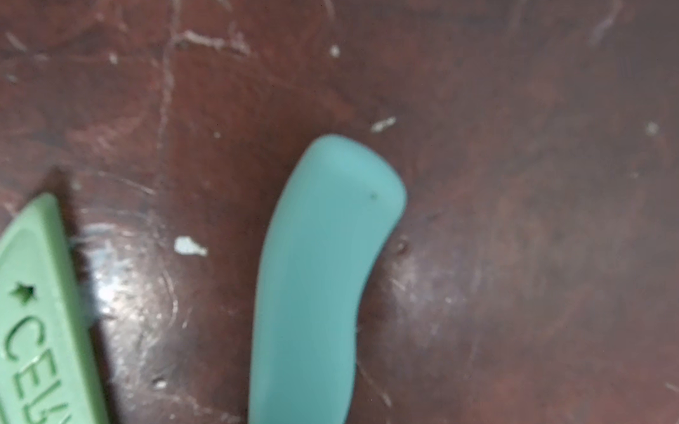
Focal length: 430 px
<question>Please verify whether the lens is less than 0.1m from pixel column 514, row 299.
Options: Yes | No</question>
<answer>Yes</answer>
<question>How far does pixel column 298, row 406 lie from the point of view of this shot?
Options: 0.078m | 0.149m | 0.041m</question>
<answer>0.078m</answer>
<question>Find the depth of pixel column 65, row 226.
Options: 0.018m | 0.028m | 0.067m | 0.043m</question>
<answer>0.067m</answer>
<question>How much is the distance from pixel column 506, row 379 to pixel column 463, row 109?
Options: 0.054m | 0.077m</question>
<answer>0.054m</answer>
<question>Work out how far pixel column 662, row 186 is from the camera's viewpoint.
Options: 0.081m | 0.124m</question>
<answer>0.081m</answer>
